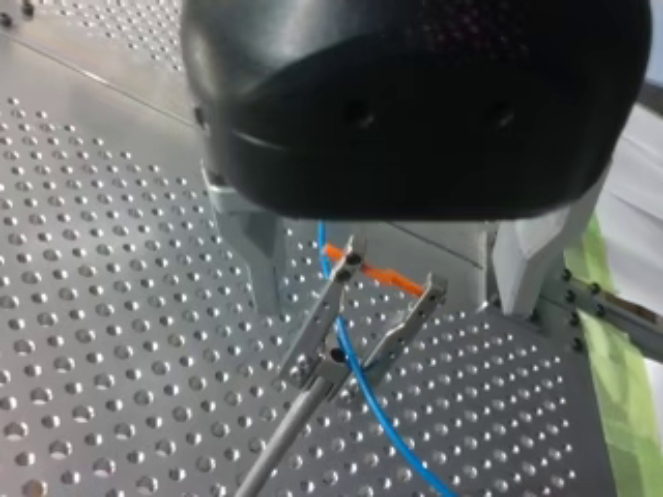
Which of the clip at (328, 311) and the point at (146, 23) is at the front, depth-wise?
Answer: The clip at (328, 311)
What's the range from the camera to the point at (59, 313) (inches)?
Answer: About 12.7in
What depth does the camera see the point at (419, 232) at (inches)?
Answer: About 20.2in
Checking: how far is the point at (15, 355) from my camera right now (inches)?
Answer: About 11.7in
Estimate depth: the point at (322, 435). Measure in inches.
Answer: About 13.0in
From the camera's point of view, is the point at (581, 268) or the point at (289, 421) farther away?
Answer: The point at (581, 268)
